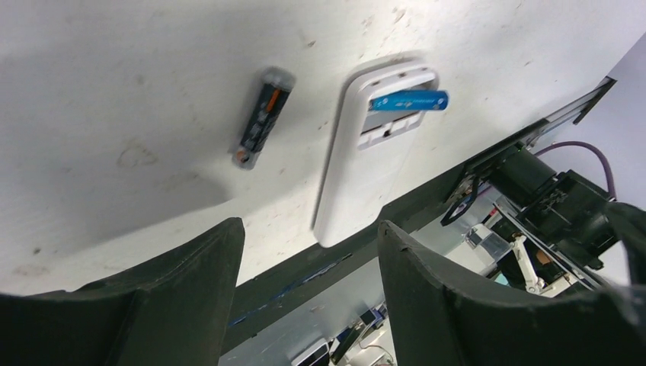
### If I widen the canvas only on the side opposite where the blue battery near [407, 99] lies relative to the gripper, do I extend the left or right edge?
left

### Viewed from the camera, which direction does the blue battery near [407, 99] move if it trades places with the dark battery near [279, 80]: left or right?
left

